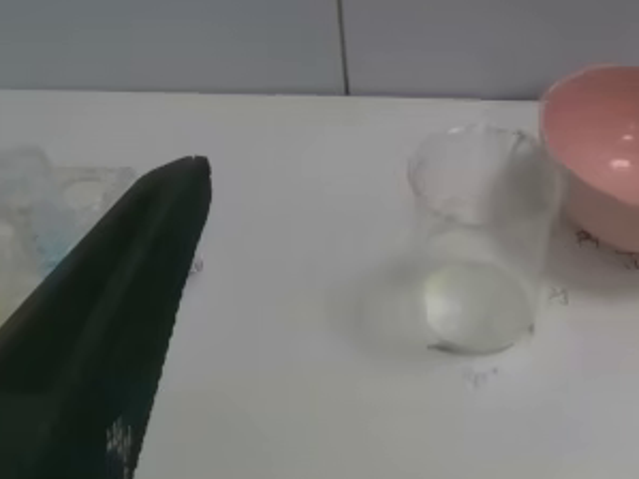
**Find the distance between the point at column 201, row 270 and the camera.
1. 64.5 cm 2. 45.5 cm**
2

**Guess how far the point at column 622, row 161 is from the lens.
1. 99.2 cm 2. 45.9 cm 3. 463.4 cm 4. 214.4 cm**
2

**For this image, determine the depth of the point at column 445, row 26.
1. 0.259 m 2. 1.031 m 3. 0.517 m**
3

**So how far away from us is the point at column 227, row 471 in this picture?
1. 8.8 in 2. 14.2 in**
2

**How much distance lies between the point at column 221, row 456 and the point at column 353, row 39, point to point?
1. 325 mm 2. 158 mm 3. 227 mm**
1

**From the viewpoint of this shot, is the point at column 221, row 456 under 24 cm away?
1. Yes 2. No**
2

